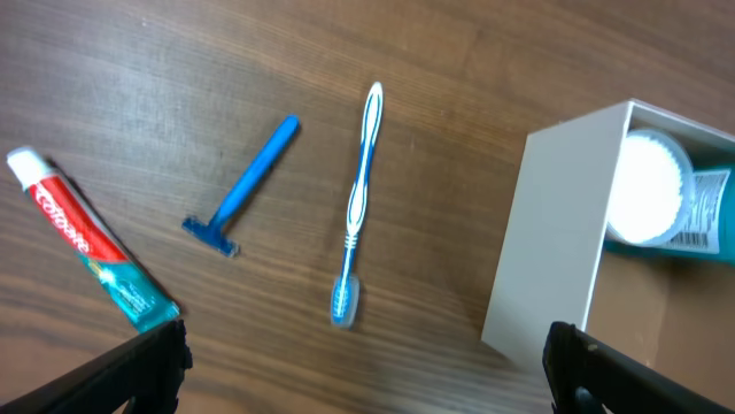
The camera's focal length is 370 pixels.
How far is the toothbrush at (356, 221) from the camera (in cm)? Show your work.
Real size ~ 19.0 cm
Edges: (340, 326), (378, 82)
Size in pixels = sqrt((378 - 340)**2 + (326 - 82)**2) = 247 px
Depth = focal length * real size / size in pixels = 370 * 19.0 / 247 = 28.5 cm
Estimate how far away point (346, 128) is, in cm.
29.5
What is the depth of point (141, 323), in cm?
25.9
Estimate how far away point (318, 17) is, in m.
0.293
